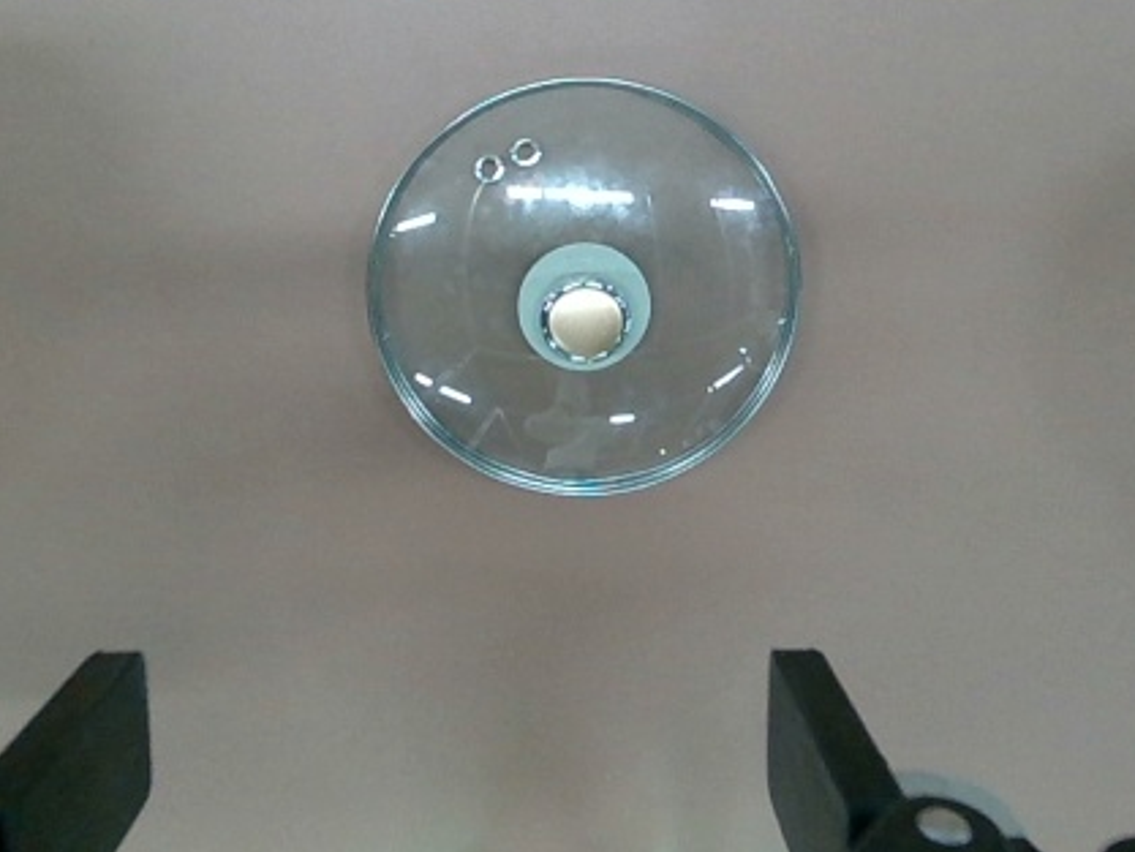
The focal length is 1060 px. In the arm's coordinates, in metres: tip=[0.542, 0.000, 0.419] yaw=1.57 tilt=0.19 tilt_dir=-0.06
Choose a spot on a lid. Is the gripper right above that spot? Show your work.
Lid: at (583, 257)
Spot straight below the gripper: (517, 179)
Offset right in the picture: about 0.035 m
Offset up in the picture: about -0.037 m
Picture right, in the arm's axes = (cos(yaw), sin(yaw)) = (cos(1.57), sin(1.57)) = (0.001, 1.000)
Picture up, in the arm's axes = (-sin(yaw), cos(yaw)) = (-1.000, 0.001)
Move = offset right * picture right + offset up * picture up = 0.035 * (0.001, 1.000) + (-0.037) * (-1.000, 0.001) = (0.037, 0.035) m
New position = tip + move = (0.542, 0.000) + (0.037, 0.035) = (0.579, 0.035) m
Distance to move = sqrt(0.037^2 + 0.035^2) = 0.051 m
Lined up (within 0.02 m)? 0.051 >= 0.02, so no
